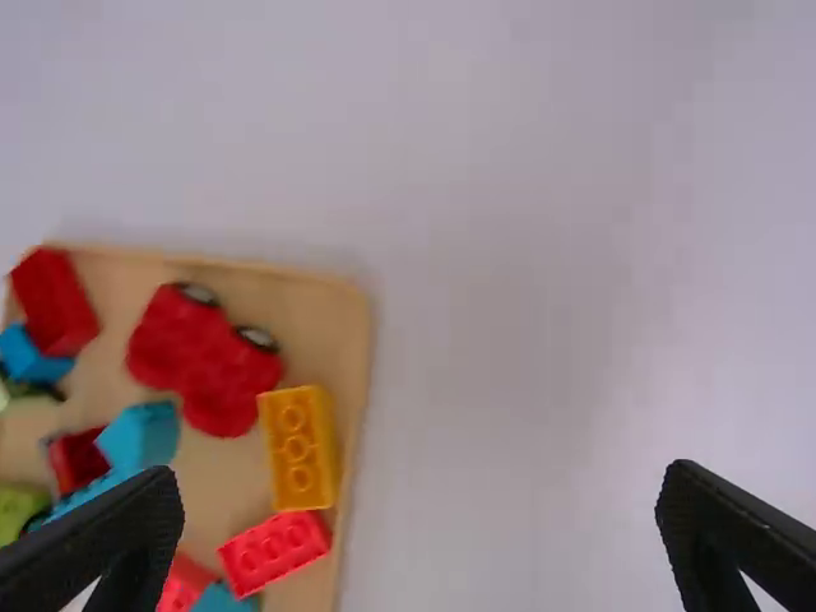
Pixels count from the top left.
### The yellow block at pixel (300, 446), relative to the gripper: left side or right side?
Left

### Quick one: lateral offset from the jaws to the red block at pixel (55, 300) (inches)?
9.2 in left

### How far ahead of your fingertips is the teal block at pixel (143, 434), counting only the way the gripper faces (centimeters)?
15.0 cm

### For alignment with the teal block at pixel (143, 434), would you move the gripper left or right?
Left

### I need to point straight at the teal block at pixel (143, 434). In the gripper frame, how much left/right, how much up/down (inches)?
6.2 in left; 4.5 in down

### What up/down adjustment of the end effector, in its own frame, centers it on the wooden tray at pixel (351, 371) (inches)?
3.2 in down

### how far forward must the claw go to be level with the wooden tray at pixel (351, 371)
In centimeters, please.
16.8 cm

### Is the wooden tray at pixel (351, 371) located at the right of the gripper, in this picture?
No

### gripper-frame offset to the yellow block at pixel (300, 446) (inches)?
2.5 in left; 4.4 in down; 5.5 in forward

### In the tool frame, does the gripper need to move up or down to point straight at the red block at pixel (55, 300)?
Down

